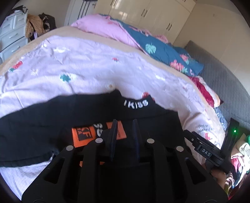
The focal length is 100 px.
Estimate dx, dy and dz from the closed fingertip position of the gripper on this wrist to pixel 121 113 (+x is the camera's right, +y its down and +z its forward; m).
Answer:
(-0.010, 0.003, 0.133)

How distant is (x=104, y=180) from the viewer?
134mm

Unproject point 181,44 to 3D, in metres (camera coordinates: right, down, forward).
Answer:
(1.571, -1.529, 2.010)

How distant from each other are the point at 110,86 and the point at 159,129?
8.33 inches

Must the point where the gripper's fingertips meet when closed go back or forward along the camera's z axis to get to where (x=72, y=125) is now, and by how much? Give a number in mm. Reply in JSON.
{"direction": "forward", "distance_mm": 50}

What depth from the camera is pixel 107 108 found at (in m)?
0.253

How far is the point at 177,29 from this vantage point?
1.895 meters

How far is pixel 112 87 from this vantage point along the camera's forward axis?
32.4 centimetres

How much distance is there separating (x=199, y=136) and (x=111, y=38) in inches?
41.33

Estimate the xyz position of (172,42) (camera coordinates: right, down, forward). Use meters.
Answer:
(1.424, -1.702, 2.262)

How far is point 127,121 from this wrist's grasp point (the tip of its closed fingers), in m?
0.126

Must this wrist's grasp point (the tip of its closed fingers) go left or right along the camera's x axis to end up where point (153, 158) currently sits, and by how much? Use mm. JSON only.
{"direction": "right", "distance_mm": 20}

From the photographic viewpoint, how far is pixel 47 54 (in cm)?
29.8

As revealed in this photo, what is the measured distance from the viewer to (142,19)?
5.797 feet

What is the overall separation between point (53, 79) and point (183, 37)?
3007 mm

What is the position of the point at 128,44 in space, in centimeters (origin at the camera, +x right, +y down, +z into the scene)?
(4.1, -56.5, 88.3)

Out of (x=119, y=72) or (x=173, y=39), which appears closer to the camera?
(x=119, y=72)

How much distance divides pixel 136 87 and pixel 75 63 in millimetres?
263

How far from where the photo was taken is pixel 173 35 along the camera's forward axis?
2062 millimetres

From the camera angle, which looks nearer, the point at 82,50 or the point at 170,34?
the point at 82,50

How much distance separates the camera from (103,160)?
0.065 m

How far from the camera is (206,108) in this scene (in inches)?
25.50

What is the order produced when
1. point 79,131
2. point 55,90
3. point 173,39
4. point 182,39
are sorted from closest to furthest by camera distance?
point 79,131 < point 55,90 < point 182,39 < point 173,39

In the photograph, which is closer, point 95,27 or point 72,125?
point 72,125

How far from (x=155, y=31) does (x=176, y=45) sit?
0.730 metres

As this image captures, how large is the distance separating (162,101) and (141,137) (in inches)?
13.94

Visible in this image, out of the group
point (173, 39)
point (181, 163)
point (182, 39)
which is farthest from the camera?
point (173, 39)
